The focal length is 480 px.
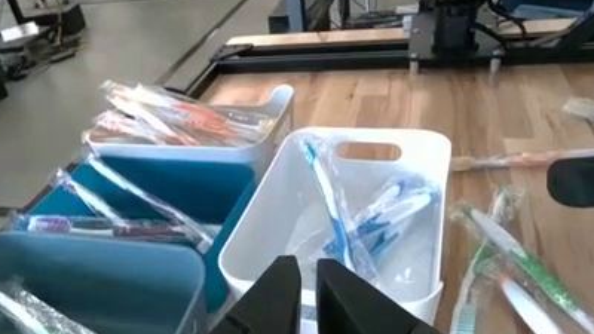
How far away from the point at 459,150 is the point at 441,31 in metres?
0.248

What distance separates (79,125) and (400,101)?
2.599 meters

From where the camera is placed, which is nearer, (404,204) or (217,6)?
(404,204)

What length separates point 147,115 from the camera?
495 mm

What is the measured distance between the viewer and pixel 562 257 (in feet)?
1.262

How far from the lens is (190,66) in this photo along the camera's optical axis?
3337mm

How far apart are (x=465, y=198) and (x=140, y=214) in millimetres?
305

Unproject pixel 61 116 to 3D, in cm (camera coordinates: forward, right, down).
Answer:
(293.6, -147.5, -31.6)

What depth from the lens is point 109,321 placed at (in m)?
0.362

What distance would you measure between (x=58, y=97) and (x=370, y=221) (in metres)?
3.354

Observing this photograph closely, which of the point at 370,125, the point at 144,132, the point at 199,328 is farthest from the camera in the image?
the point at 370,125

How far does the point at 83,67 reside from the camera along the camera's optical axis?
367.0 centimetres

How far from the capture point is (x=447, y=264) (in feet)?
1.263

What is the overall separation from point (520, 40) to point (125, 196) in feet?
1.916

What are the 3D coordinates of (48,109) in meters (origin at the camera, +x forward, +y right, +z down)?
(3.075, -1.635, -0.380)

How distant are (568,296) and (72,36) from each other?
4.838 m

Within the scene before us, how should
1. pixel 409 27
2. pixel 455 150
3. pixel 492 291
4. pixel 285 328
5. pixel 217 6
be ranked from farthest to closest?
pixel 217 6 > pixel 409 27 > pixel 455 150 > pixel 492 291 > pixel 285 328

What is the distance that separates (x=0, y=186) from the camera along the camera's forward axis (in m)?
2.315

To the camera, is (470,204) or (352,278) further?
(470,204)

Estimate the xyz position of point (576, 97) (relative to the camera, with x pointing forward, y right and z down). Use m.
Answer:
(0.600, 0.332, -0.082)

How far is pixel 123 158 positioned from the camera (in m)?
0.460

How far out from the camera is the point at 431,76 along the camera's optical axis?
0.703 meters

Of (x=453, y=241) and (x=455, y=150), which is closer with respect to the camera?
(x=453, y=241)
